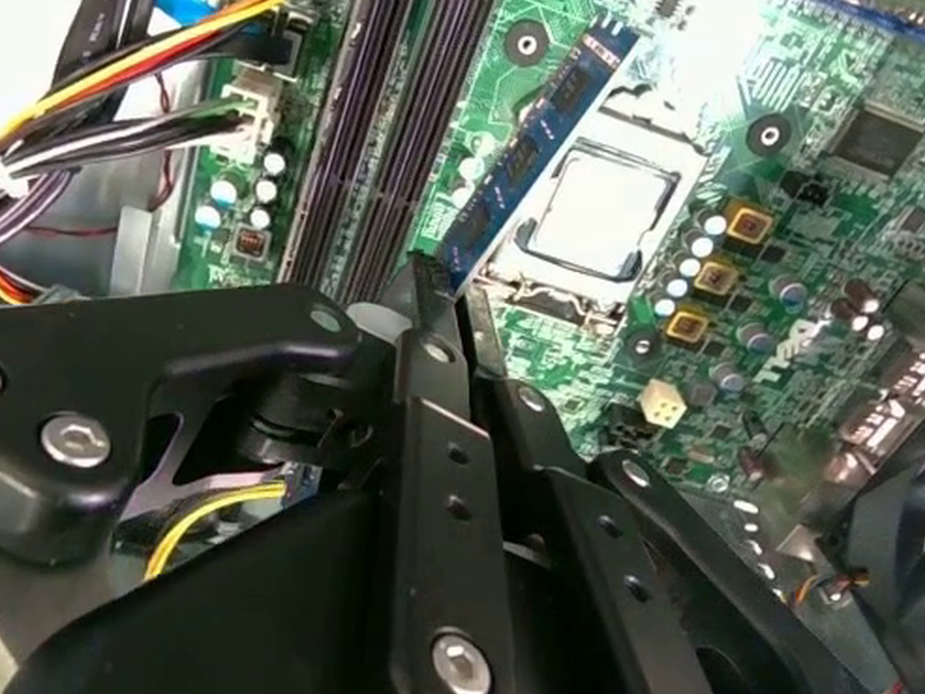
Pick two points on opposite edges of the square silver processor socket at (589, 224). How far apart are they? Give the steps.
Real size ~ 5.7 cm
Edge pixels: (550, 293), (647, 126)
Size in the image = sqrt((647 - 550)**2 + (293 - 126)**2) = 193 px
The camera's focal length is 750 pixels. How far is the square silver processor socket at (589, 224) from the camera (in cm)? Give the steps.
Distance = focal length * real size / size in the image = 750 * 5.7 / 193 = 22.2 cm
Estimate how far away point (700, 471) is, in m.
0.28
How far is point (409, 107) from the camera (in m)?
0.21
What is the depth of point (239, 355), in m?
0.10
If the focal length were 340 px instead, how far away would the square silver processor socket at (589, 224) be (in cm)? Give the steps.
Distance = focal length * real size / size in the image = 340 * 5.7 / 193 = 10.0 cm
